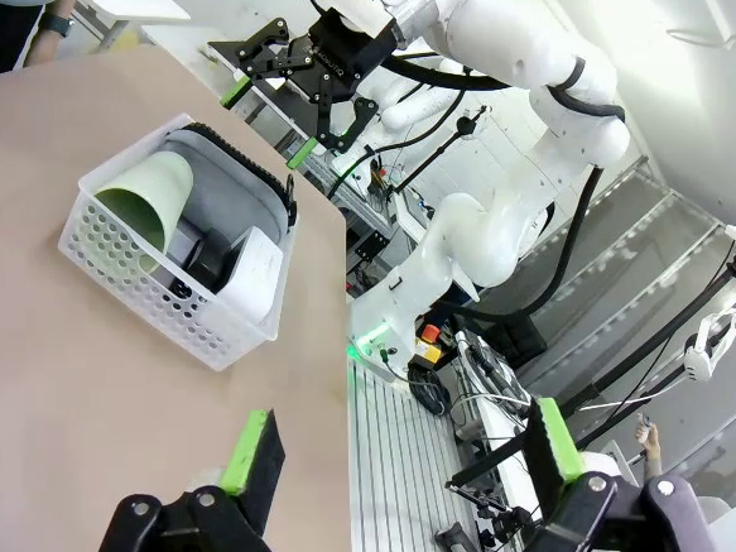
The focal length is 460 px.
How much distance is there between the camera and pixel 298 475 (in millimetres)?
441

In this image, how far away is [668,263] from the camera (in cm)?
340.2

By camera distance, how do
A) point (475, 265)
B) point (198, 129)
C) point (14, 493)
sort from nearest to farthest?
point (14, 493)
point (198, 129)
point (475, 265)

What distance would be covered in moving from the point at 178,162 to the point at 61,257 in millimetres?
175

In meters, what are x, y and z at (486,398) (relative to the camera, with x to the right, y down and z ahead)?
(0.321, 0.329, 1.179)

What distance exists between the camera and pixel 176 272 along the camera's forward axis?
37.4cm

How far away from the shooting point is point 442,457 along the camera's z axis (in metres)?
0.988

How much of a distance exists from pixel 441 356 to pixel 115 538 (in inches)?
46.33

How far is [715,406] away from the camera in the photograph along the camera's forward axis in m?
2.443

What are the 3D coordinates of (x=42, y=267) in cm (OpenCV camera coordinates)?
(-30.3, -0.9, 35.2)

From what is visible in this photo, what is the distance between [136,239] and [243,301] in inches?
4.43

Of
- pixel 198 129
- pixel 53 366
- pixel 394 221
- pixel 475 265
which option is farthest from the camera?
pixel 394 221

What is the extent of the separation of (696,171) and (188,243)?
4004 millimetres

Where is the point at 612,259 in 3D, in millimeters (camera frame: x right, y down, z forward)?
(2315, -157, 3914)

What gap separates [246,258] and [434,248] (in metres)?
0.580

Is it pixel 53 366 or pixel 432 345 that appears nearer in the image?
pixel 53 366

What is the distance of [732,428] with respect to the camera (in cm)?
224.5

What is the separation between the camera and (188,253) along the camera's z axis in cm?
51.8

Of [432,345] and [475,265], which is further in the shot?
[432,345]

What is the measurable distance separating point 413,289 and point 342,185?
1.213 metres

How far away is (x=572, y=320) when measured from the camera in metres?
3.921

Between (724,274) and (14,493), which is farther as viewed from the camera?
(724,274)

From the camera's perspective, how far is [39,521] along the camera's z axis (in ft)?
0.703
